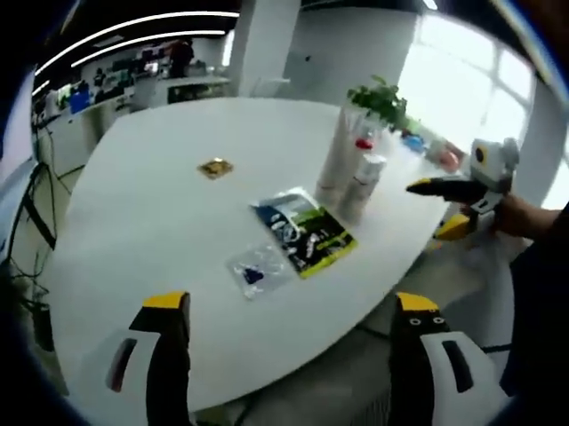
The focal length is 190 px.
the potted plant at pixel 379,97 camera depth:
79 cm.
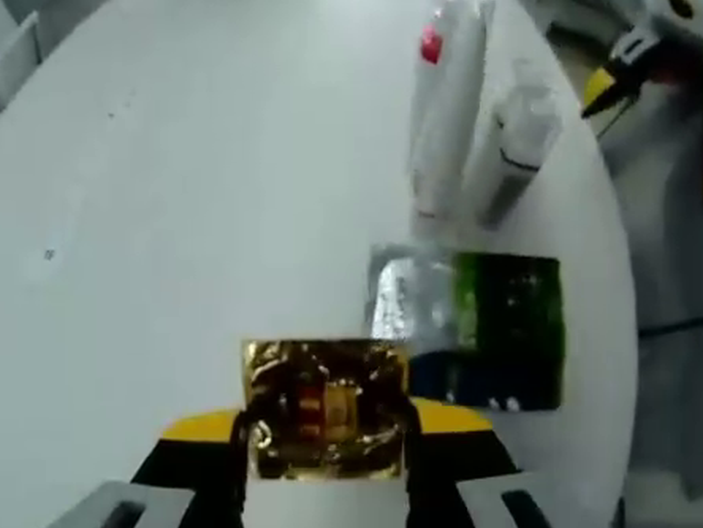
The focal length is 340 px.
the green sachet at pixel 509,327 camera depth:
22 cm.
